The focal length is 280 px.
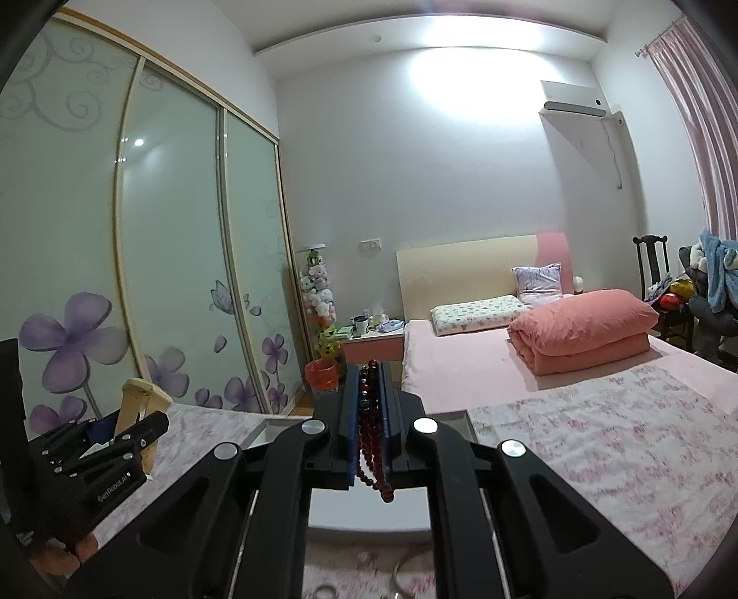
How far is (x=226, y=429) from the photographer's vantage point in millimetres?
451

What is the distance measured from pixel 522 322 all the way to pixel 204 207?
1776mm

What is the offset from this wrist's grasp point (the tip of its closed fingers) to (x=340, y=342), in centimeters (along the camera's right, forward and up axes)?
(-20.9, 193.9, -27.6)

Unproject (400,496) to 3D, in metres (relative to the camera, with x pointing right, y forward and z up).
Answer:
(0.036, 0.265, -0.222)

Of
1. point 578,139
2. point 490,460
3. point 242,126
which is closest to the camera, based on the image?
point 490,460

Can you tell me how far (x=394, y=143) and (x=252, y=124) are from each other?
1.175 meters

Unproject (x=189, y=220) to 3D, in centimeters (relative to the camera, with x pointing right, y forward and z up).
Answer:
(-92.8, 122.5, 40.7)

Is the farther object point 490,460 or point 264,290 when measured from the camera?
point 264,290

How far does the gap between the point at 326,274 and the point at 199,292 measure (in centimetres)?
109.0

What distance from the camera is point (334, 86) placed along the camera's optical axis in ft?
6.965

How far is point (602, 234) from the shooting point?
6.221 feet

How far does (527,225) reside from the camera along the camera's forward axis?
203.4cm

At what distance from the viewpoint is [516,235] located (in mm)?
2061

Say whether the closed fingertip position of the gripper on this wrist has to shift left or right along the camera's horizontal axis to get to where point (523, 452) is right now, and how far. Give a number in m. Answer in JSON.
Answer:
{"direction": "right", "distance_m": 0.042}

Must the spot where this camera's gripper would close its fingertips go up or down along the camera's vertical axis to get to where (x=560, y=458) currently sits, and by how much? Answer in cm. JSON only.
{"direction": "down", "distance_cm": 15.9}

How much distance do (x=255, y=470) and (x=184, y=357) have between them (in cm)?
134.2

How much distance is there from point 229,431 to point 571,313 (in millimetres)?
1295

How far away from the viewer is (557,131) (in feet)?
6.051

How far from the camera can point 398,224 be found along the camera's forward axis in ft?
7.282

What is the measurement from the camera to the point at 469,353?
1416 millimetres

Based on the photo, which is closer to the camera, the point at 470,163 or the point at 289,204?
the point at 470,163

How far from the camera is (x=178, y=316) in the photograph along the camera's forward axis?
3.622 ft

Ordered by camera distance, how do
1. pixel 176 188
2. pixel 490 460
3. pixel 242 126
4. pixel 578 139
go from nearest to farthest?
pixel 490 460
pixel 176 188
pixel 242 126
pixel 578 139

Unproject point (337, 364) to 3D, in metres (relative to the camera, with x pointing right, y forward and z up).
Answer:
(-0.236, 2.117, -0.495)

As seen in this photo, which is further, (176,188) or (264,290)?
(264,290)

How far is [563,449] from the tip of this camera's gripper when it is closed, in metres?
0.319

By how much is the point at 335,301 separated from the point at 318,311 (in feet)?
0.769
